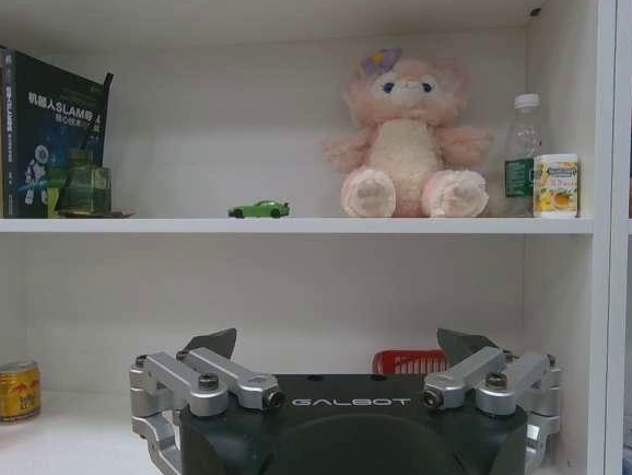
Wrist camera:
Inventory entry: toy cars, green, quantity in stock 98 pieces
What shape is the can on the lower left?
A short cylinder

Compute the depth of the pink plush located at (407, 134) in camera coordinates.
62.8 cm

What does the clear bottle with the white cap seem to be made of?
Clear plastic

Say the depth of the tiny green toy car located at (259, 209).
57.0 cm

The shelf located at (292, 226) is how far from the camera?
54.4 cm

Checking: how far is the pink plush located at (407, 134) from the shelf located at (292, 226)?
22.8 cm

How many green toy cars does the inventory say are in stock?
The inventory lists 98 pieces in stock.

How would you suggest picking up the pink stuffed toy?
Grip it gently around its middle, since it is soft and squashes easily.

